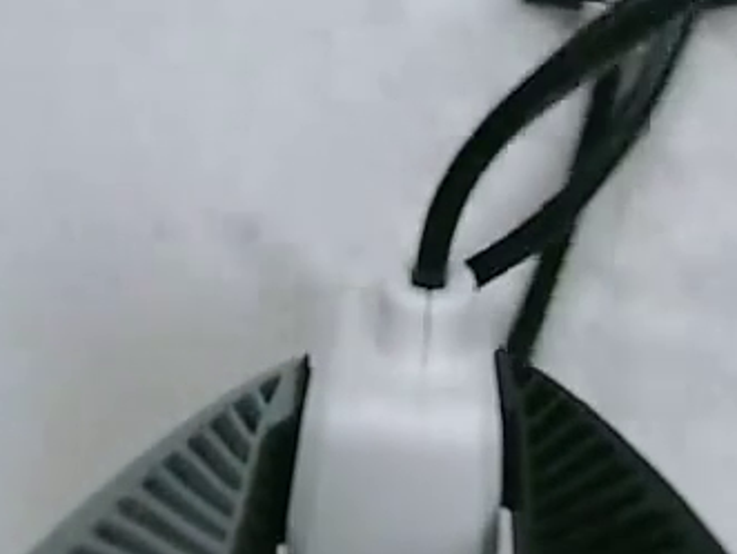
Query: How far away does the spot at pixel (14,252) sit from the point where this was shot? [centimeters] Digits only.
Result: 21.0
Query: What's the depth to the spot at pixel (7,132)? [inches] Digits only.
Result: 8.1
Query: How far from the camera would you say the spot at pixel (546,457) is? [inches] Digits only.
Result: 4.4
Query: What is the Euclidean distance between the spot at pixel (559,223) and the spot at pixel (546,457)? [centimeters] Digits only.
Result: 6.2
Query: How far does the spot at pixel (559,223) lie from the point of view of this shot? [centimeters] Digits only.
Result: 16.5
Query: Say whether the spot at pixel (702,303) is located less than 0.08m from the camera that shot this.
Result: no
